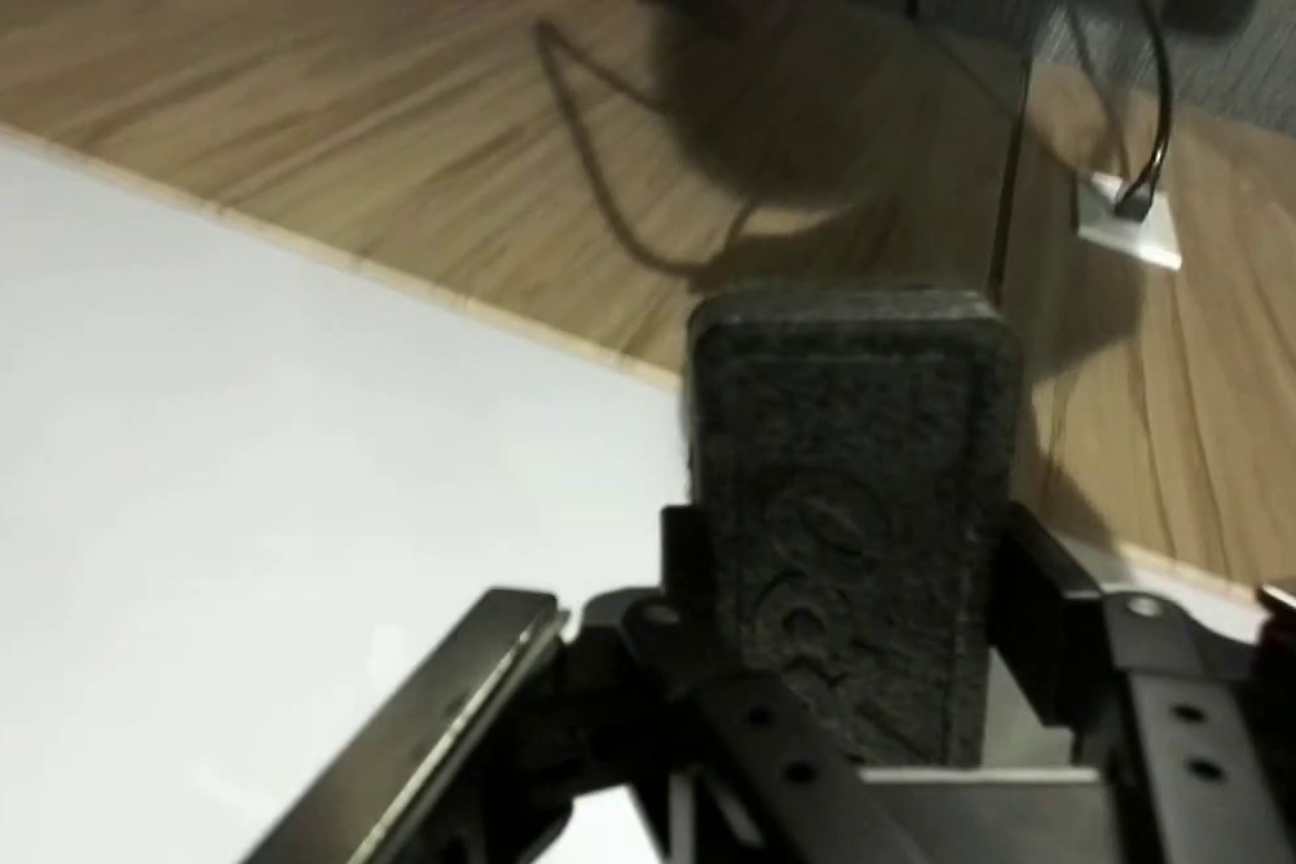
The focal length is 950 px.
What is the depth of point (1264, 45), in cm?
109.3
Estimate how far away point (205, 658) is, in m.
0.323
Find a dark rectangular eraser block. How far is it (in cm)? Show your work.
Position in the image: (853, 445)
Edge pixels: (709, 525), (997, 525)
Size in pixels = 997 - 709 = 288 px
Real size: about 4.8 cm
Distance = focal length * real size / size in pixels = 950 * 4.8 / 288 = 15.8 cm
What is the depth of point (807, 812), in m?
0.081
